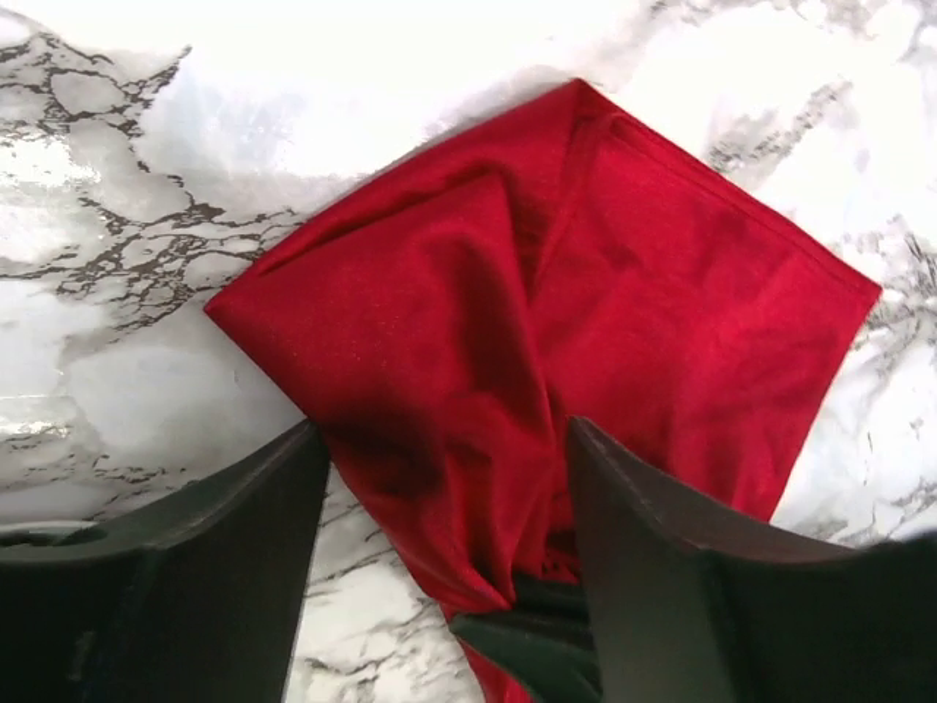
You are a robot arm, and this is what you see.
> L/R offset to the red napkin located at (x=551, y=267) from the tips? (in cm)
3.1 cm to the right
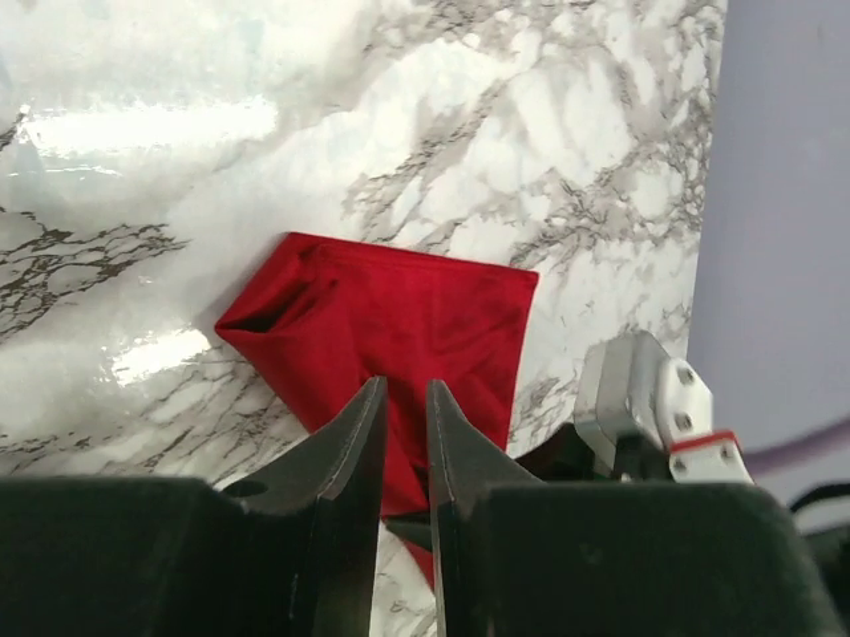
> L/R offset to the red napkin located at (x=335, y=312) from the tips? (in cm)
3.5 cm to the left
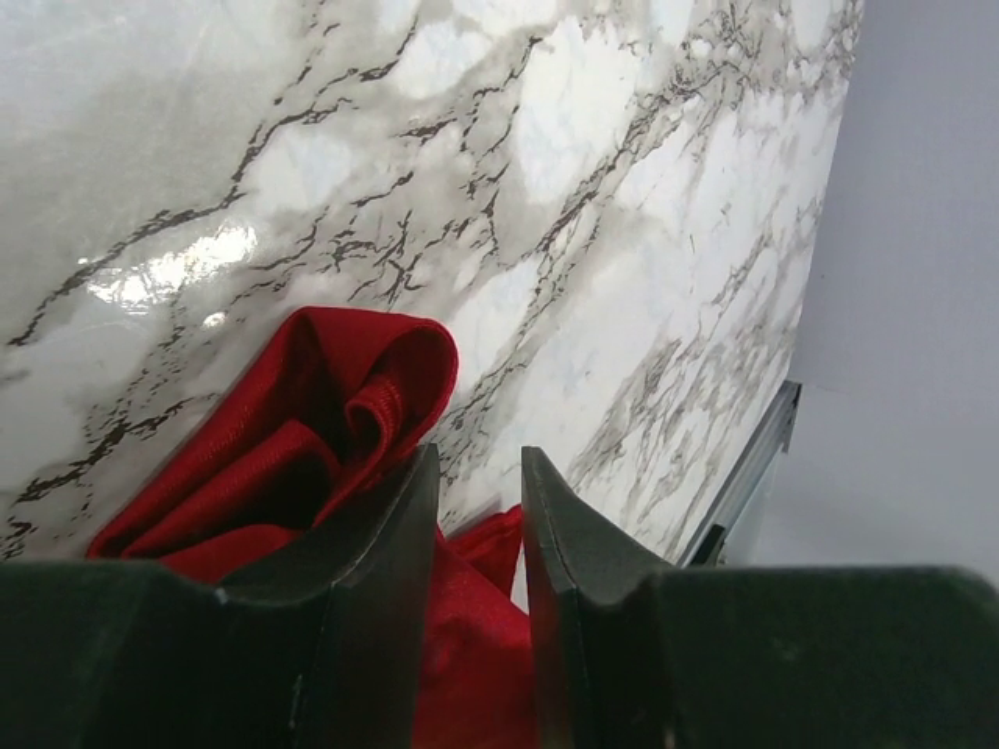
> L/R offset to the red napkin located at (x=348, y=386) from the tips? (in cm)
2.3 cm to the left
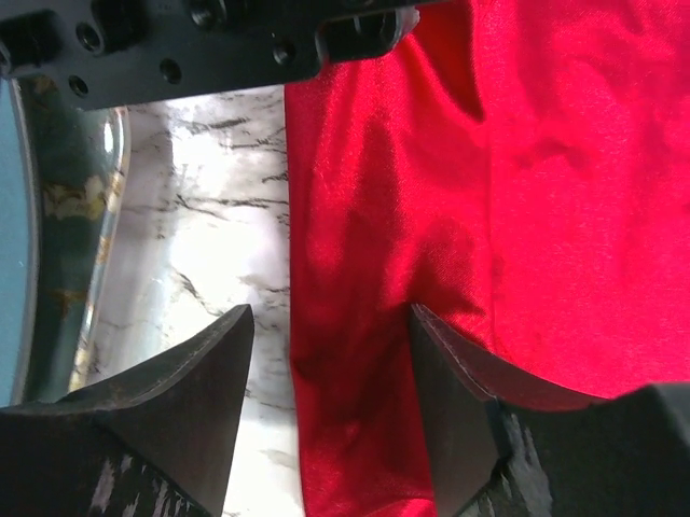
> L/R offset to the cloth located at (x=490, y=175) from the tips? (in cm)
5.8 cm to the right
